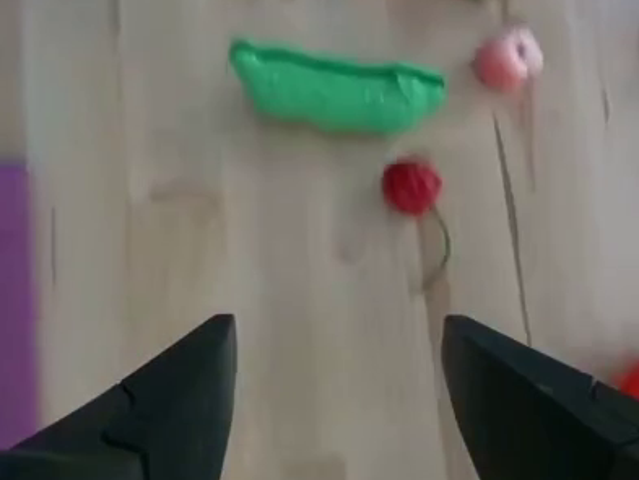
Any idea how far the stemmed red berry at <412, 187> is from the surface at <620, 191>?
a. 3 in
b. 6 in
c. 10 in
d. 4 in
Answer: d.
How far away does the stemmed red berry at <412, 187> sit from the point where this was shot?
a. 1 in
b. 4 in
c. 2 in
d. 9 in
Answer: d.
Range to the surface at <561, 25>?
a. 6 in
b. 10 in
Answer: b.
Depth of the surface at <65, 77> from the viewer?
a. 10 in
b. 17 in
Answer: a.
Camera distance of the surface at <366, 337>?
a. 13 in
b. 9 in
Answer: b.
